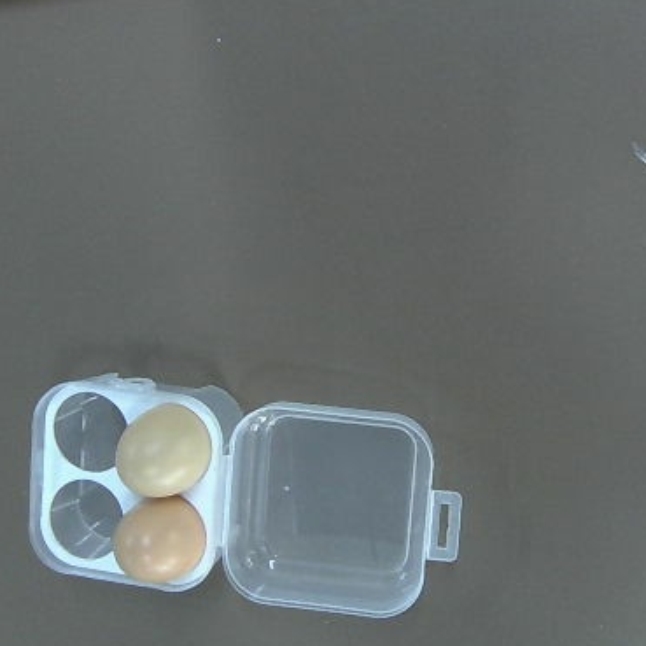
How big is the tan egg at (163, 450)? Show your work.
Actual span ≈ 4.2 cm
Opposite edges: (118, 450), (210, 450)
Span in the image = 210 - 118 = 92 px
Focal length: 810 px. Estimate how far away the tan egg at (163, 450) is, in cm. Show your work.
Distance = focal length × actual span / span in the image = 810 × 4.2 / 92 = 37.0 cm
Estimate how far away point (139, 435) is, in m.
0.39
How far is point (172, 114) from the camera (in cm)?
42.2
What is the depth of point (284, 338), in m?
0.42
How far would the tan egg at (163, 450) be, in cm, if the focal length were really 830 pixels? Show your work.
Distance = focal length × actual span / span in the image = 830 × 4.2 / 92 = 37.9 cm
